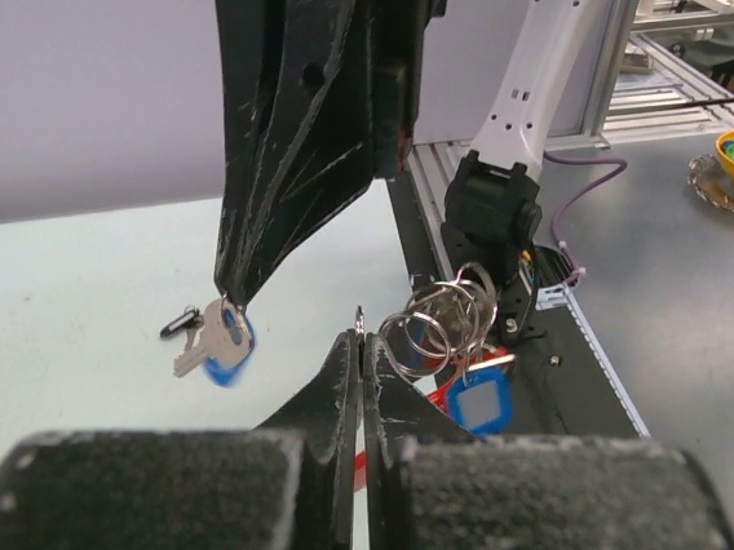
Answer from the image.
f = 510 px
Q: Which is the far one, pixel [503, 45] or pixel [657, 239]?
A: pixel [503, 45]
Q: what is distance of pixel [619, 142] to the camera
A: approximately 0.780 m
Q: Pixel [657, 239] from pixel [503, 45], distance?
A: approximately 0.346 m
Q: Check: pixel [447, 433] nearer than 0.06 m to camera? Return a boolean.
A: false
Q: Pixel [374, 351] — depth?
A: approximately 0.128 m
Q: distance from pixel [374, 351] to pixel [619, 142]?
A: approximately 0.792 m
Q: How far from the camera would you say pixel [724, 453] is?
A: approximately 0.413 m
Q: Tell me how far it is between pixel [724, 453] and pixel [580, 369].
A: approximately 0.128 m
